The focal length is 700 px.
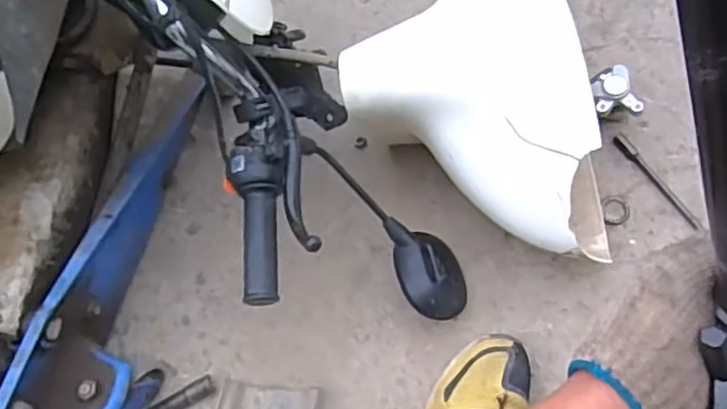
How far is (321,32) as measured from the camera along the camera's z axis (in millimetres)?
1086

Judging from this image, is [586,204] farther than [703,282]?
Yes

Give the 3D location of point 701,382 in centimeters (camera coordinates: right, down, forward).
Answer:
(13.9, 7.4, 27.6)

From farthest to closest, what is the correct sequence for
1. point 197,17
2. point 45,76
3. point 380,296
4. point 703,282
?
1. point 380,296
2. point 45,76
3. point 197,17
4. point 703,282

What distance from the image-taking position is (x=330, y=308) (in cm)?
92.1

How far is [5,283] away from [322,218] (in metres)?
0.356

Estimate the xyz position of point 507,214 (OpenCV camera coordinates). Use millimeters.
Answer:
(162, 11, 771)

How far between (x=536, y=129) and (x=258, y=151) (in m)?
0.299

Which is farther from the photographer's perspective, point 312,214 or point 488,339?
point 312,214

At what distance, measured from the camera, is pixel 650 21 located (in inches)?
38.80

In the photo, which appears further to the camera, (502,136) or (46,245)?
(46,245)

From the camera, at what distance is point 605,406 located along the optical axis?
0.283 meters

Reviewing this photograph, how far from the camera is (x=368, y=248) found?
0.931 m

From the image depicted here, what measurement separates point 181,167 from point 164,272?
149 millimetres

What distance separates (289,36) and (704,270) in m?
0.646

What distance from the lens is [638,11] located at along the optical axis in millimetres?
987

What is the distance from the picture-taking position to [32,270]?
831mm

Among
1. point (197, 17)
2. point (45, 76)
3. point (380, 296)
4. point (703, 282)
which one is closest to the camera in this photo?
point (703, 282)

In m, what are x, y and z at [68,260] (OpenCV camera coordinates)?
(-0.320, 0.060, 0.841)

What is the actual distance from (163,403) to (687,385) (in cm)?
72.0

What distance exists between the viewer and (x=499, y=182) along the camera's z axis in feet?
2.516

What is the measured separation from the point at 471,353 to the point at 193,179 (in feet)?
1.507

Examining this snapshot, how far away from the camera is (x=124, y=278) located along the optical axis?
3.072 feet
